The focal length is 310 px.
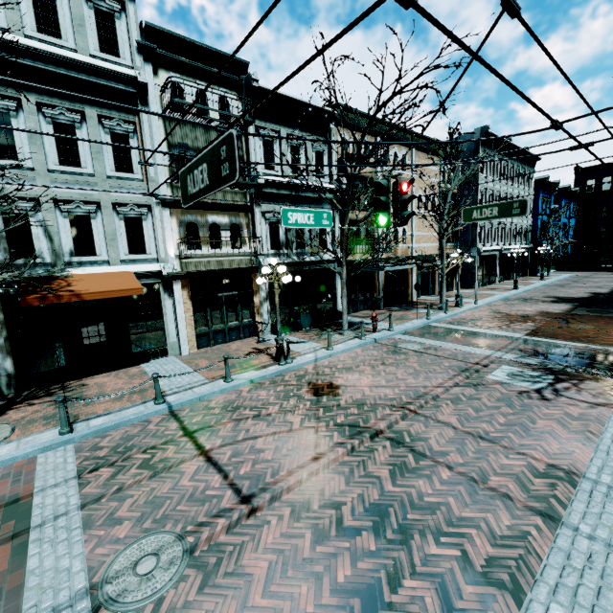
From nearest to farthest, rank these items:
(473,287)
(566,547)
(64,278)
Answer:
(566,547) → (64,278) → (473,287)

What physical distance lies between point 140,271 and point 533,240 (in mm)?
42384

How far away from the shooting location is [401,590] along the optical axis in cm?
347

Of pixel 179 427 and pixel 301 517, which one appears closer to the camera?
pixel 301 517

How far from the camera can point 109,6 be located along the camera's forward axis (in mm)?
10398

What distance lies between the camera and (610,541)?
3.88 meters

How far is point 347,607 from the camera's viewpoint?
3328 millimetres

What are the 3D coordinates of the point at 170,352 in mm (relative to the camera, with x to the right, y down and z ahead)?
(-5556, 1891, 12477)

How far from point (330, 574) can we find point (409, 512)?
1.47 metres

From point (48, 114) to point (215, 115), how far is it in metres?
5.78

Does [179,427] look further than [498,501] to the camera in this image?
Yes

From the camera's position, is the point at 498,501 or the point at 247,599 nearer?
the point at 247,599

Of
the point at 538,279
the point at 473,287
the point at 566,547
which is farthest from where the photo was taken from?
the point at 538,279

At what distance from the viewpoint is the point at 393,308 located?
20344 millimetres

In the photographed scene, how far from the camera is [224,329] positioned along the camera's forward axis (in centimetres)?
1395

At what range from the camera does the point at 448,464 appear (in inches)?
216

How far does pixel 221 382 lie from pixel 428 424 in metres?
5.95

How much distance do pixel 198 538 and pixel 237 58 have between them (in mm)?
16302

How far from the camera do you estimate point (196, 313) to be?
43.3ft

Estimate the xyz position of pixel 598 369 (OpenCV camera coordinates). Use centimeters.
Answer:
(871, 187, 916)

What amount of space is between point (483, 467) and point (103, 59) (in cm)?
1590

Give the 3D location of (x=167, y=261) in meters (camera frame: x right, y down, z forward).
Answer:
(-5.51, -1.76, 12.11)

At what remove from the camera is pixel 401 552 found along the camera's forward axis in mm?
3910
